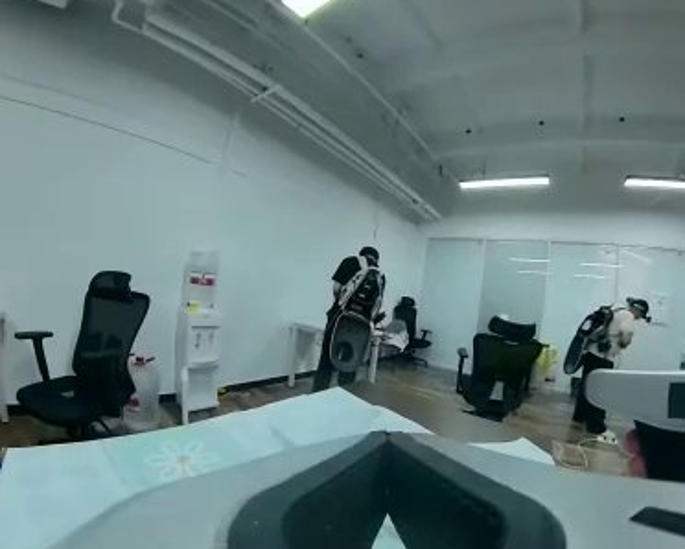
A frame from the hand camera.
Is the spot at (448, 371) more than 6 metres from where the picture was taken? No
Determine whether the spot at (325, 207) or the spot at (220, 256) is closer to the camera. Use a full sentence. Of the two, the spot at (325, 207) and the spot at (220, 256), the one nearest the camera is the spot at (220, 256).
Compute the depth of the spot at (639, 251) in camera coordinates. Use a full sentence. In this image, the depth of the spot at (639, 251) is roughly 2.73 metres.
